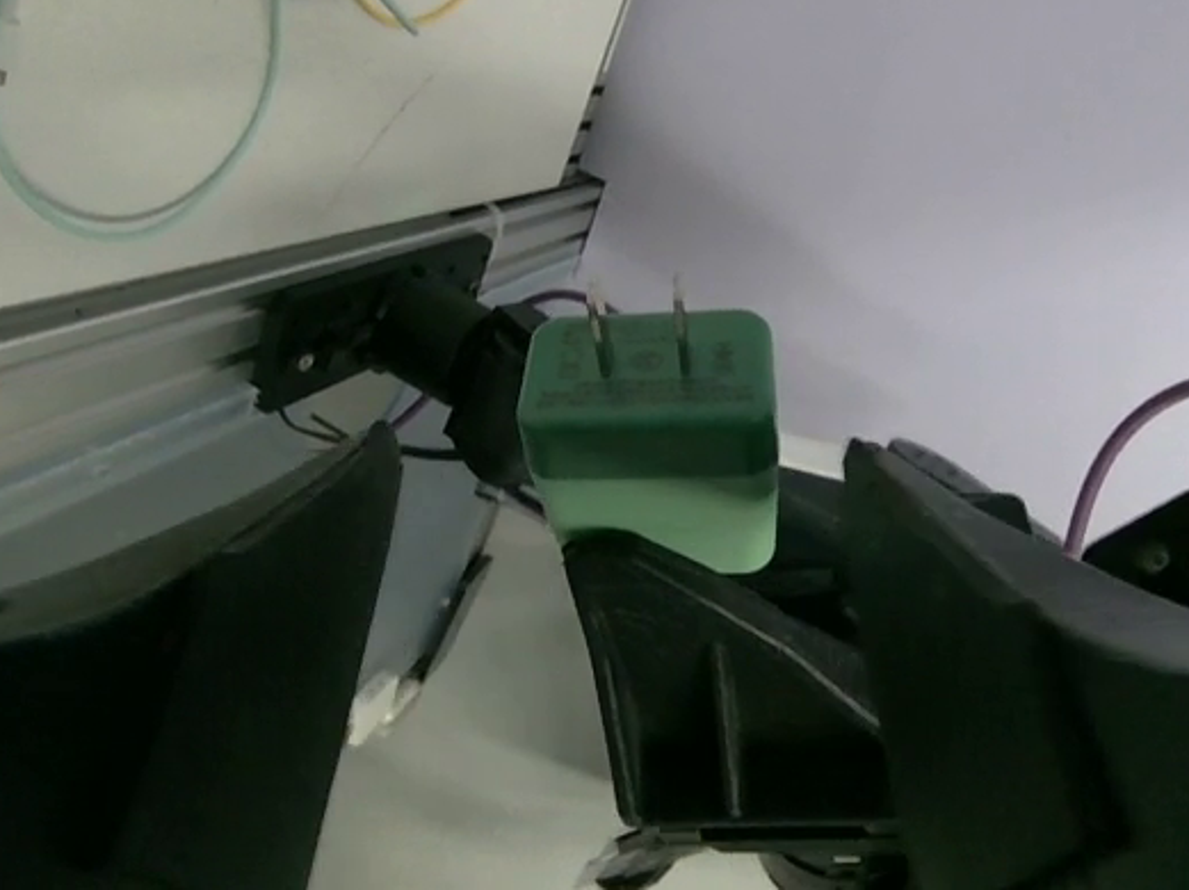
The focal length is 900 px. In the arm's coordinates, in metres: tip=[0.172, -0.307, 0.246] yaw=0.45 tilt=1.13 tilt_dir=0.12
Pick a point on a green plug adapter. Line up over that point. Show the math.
Green plug adapter: pixel (646, 411)
Going straight down, the gripper lands at: (620, 453)
Gap right in the image ≈ 0.004 m
Gap up in the image ≈ 0.013 m
Image right, in the arm's axes = (cos(yaw), sin(yaw)) = (cos(0.45), sin(0.45)) = (0.900, 0.435)
Image up, in the arm's axes = (-sin(yaw), cos(yaw)) = (-0.435, 0.900)
Move = gap right * image right + gap up * image up = 0.004 * (0.900, 0.435) + 0.013 * (-0.435, 0.900) = (-0.002, 0.013) m
Target = tip + move = (0.172, -0.307) + (-0.002, 0.013) = (0.170, -0.294) m
Distance to move = sqrt((-0.002)^2 + 0.013^2) = 0.013 m
Already lined up (within 0.02 m)? 0.013 < 0.02, so yes
